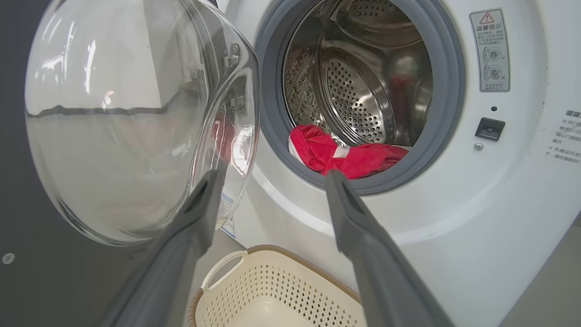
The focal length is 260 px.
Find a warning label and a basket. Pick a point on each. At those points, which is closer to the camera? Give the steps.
Warning label: pixel (486, 19), depth ≈ 24.2 cm
Basket: pixel (274, 291), depth ≈ 56.8 cm
Comparison: 24.2 < 56.8
Answer: warning label
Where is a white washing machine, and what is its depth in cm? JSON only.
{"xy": [477, 202], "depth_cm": 29.1}
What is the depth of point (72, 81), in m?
0.185
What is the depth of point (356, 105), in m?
0.735
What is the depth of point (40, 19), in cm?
16.3
